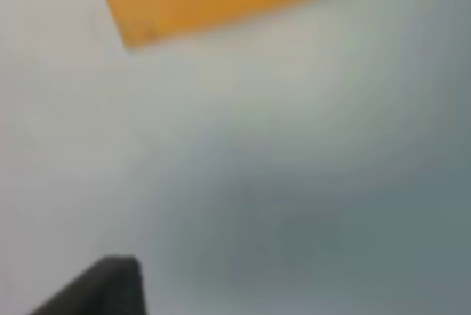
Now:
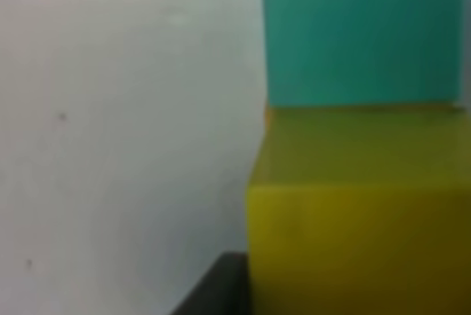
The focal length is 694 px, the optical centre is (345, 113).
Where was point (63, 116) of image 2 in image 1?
out of view
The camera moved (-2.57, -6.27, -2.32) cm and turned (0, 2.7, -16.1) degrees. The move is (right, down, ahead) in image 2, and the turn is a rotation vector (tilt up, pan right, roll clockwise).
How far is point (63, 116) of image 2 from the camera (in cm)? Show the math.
Match in image 1: out of view, so can't triangulate
Depth ≈ 17.9 cm
